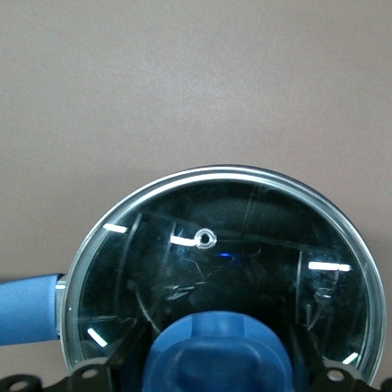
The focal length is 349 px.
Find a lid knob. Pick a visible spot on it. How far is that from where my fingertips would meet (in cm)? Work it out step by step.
Where the fingertips would meet: pixel (220, 338), depth: about 16.4 cm
Lid knob: pixel (217, 365), depth: about 13.4 cm
Ahead = object depth - fingertip depth = 13.4 - 16.4 = -3.0 cm
Right of the fingertips: about 0.1 cm
Down from the fingertips: about -0.1 cm
Total distance = sqrt(ahead^2 + right^2 + down^2) = sqrt((-3.0)^2 + 0.1^2 + (-0.1)^2) = 3.0 cm
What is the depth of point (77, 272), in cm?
18.2
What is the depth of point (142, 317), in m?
0.179
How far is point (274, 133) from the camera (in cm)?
25.7
